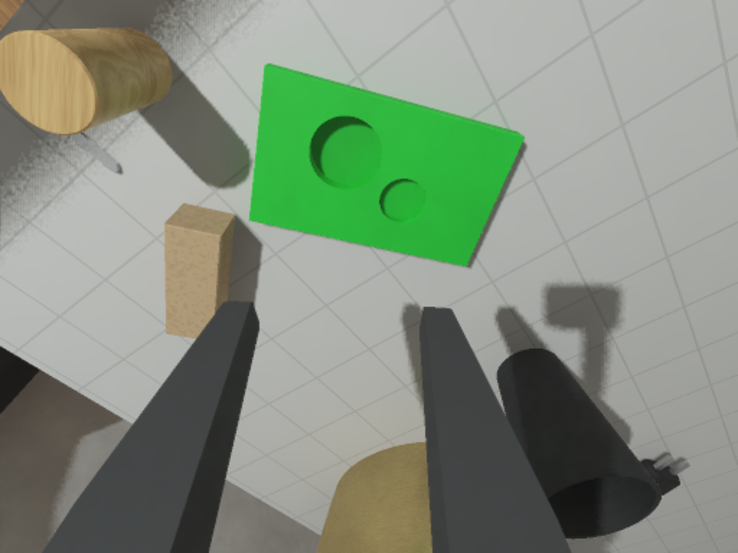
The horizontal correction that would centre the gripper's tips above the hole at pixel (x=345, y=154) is 0.7 in.
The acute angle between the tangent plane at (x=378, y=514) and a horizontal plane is 78°.
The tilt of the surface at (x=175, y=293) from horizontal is 0°.
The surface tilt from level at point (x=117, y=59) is 90°.
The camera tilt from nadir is 33°.
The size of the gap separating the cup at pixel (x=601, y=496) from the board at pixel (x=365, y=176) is 4.0 in.
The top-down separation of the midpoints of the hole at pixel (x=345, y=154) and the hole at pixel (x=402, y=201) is 1.6 in.
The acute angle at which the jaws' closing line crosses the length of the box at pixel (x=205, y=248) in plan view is 76°.
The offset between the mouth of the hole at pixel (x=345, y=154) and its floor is 0.4 in.
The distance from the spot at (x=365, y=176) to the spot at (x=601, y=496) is 10.3 in.
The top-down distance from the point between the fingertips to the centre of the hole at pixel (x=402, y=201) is 1.3 in.
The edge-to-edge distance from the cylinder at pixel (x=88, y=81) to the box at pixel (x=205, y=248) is 2.2 in.
